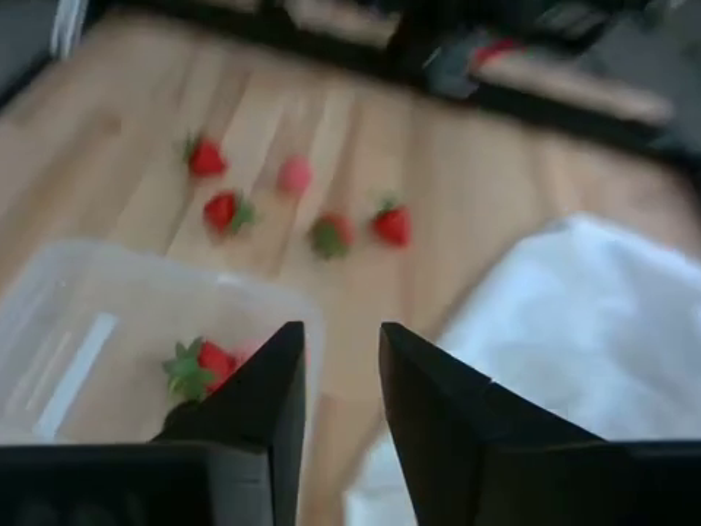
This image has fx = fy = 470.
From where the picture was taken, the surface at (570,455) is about 4.7 centimetres away.
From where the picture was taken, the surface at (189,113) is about 47.0 centimetres away.
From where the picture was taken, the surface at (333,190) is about 45.2 centimetres away.
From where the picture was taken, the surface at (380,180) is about 48.0 centimetres away.
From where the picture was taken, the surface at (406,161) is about 51.3 centimetres away.
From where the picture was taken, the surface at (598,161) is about 61.7 centimetres away.
